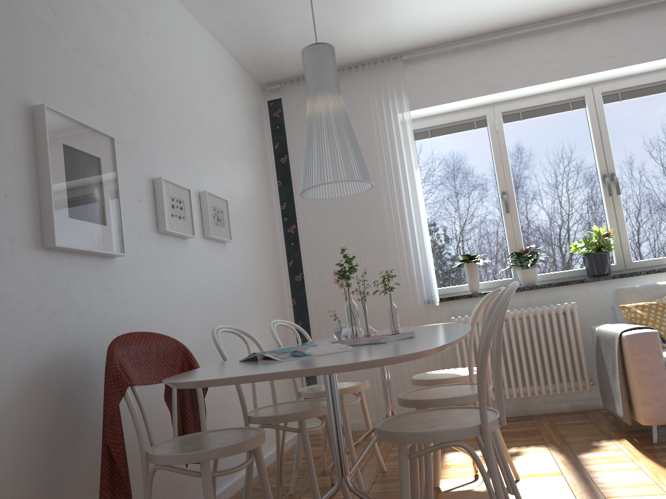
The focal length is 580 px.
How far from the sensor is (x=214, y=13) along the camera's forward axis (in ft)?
12.1

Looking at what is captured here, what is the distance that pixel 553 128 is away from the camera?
181 inches

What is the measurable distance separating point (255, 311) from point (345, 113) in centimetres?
202

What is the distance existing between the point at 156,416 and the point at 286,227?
2.46m

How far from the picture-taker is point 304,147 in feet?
7.41

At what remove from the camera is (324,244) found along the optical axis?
4.61 metres

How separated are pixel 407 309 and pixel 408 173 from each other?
1055mm

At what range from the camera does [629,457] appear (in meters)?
2.90

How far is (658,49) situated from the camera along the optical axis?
13.9 ft

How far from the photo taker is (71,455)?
2.01 metres

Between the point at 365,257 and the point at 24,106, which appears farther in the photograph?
the point at 365,257

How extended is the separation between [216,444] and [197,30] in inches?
110

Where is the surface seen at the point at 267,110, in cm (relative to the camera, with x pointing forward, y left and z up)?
(489, 55, 127)

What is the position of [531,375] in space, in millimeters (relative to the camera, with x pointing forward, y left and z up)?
(4133, -1419, -834)

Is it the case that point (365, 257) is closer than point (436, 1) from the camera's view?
No

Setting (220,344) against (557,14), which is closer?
(220,344)

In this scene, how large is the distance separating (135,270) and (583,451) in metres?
2.49

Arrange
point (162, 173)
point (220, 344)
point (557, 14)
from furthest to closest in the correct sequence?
point (557, 14) → point (162, 173) → point (220, 344)

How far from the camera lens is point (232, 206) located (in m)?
3.83

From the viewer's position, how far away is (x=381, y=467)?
3.22 meters

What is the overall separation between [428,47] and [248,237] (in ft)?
6.91

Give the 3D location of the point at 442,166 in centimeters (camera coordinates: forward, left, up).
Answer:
(478, -91, 78)

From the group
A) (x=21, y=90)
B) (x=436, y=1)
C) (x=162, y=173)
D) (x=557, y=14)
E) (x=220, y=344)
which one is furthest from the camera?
(x=557, y=14)
